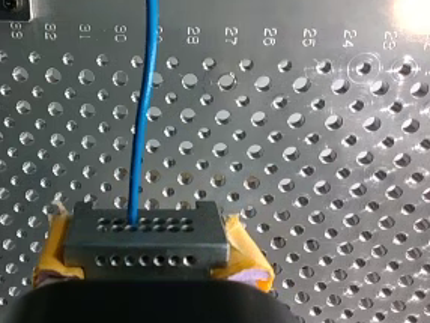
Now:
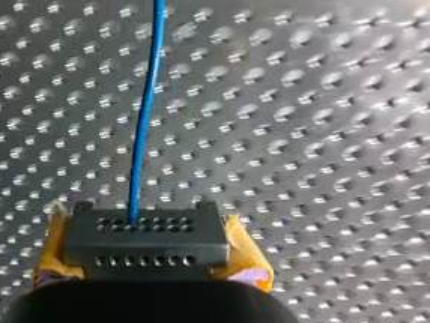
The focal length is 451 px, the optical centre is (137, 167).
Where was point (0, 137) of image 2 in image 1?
[43, 182]
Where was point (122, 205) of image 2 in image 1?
hidden
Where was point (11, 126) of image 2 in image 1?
[55, 172]
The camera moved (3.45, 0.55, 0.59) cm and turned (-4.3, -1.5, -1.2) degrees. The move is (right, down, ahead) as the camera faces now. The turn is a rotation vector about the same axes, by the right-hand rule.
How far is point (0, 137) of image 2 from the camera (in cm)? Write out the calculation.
Match in image 1: (43, 182)
Lens distortion: small
Without the rotation = (43, 182) rotated by (4.3, 1.5, 1.2) degrees = (55, 146)
Disparity in x = 55 - 0 = 55 px
Pixels from centre = 55 - 137 = -82 px
Depth = (focal length * move right - pixels from centre * move ahead) / disparity = (451 * 3.45 - (-82) * 0.59) / 55 = (1555.95 - (-48.38)) / 55 = 1604.33 / 55 = 29.2 cm
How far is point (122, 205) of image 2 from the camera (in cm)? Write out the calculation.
Match in image 1: hidden, so can't triangulate
Depth ~ 29.7 cm
